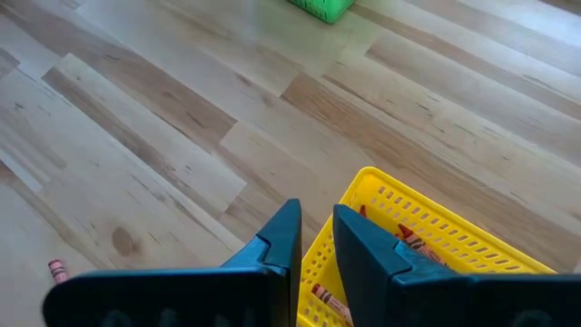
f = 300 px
The range from the camera to pixel (355, 107) is 29 cm.
The distance from the camera to pixel (389, 38) is 31 cm.
Along the camera's viewing axis, pixel (485, 142) is 27 cm out.
Out of pixel (231, 32) and pixel (168, 169), the one further from the camera is pixel (231, 32).
